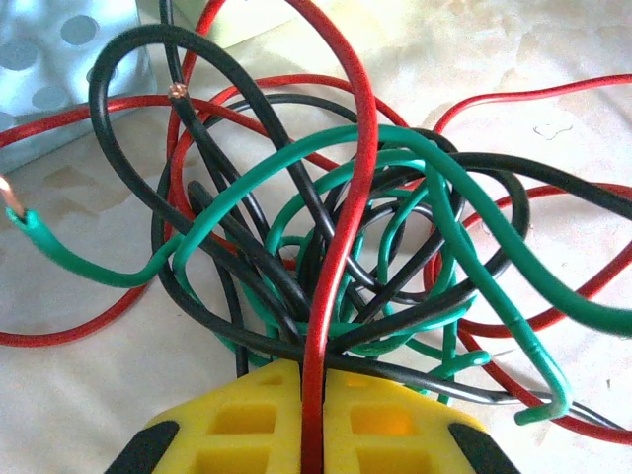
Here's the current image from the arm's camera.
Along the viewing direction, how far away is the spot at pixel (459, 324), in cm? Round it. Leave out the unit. 12
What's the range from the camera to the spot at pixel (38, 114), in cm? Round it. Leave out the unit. 10
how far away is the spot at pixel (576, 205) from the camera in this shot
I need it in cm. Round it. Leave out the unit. 14
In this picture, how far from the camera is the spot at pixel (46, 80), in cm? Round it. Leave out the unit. 10
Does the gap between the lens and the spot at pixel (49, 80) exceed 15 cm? No
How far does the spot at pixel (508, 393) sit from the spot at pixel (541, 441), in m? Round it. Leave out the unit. 0.02
